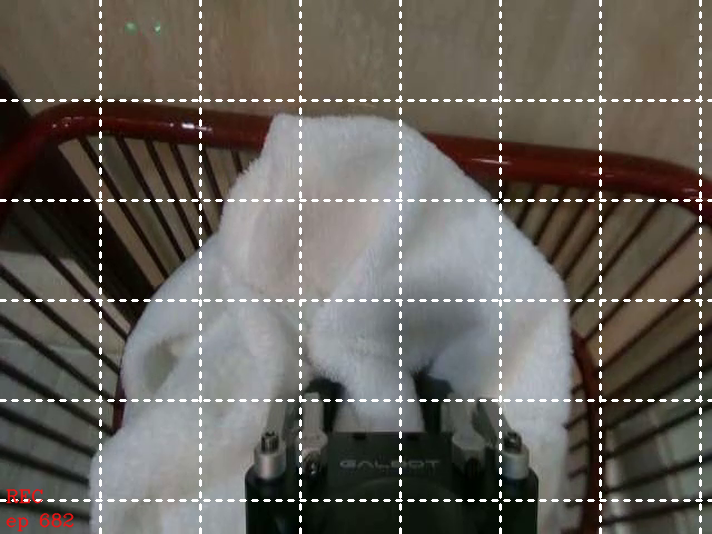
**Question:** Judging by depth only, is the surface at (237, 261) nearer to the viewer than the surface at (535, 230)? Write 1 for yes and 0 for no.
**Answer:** 1

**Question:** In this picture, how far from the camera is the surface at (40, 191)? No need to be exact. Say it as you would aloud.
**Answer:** Twenty-three centimetres.

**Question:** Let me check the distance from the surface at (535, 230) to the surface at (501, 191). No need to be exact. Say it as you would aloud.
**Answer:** Four centimetres.

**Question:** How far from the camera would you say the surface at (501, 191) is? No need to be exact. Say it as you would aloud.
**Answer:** Twenty-three centimetres.

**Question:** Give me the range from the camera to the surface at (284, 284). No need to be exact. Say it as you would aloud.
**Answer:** Nineteen centimetres.

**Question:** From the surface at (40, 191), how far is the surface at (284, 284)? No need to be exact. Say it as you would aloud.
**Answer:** Seventeen centimetres.

